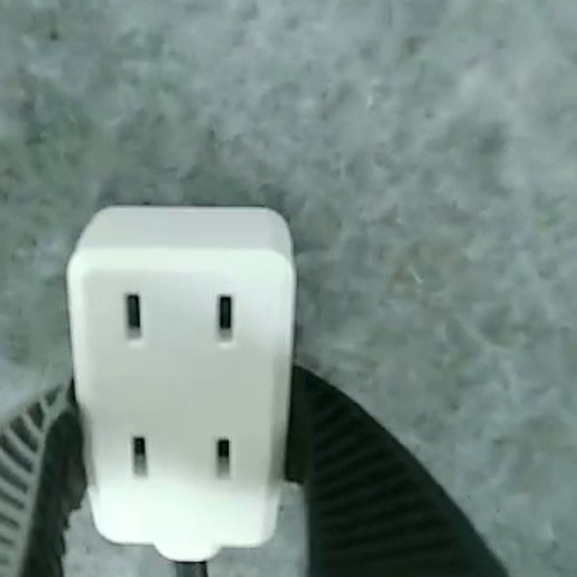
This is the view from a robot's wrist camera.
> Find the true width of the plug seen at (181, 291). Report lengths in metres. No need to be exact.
0.03 metres
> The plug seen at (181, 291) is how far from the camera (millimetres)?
101 millimetres
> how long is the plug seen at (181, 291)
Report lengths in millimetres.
54 millimetres
